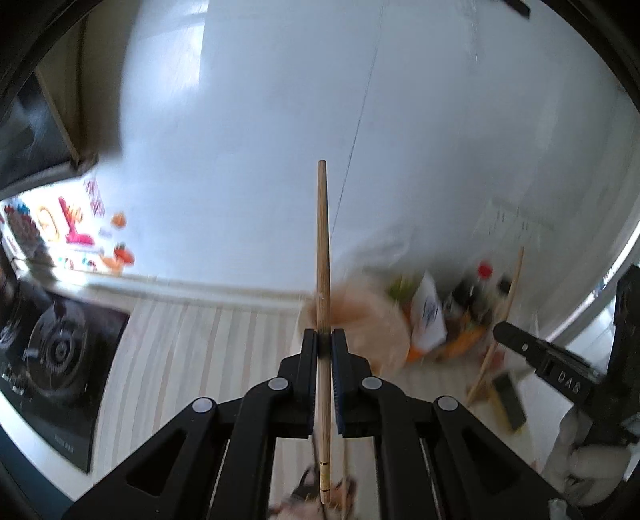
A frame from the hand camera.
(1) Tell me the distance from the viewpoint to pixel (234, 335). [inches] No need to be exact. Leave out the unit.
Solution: 18
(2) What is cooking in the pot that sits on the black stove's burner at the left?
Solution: No pot can be seen on that burner; its top is bare.
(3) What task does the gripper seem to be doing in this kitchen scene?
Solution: Holding chopsticks or thin wooden sticks
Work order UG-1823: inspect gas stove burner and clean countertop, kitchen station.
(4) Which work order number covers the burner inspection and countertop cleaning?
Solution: The work order number is UG-1823.
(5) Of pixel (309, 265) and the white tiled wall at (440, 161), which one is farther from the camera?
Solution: pixel (309, 265)
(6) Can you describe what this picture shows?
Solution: A wrist-camera view of a kitchen counter shows black gripper jaws with an upright wooden stick between them, a black gas stove at left, bottles and bags against a pale wall, and another gripper at right.
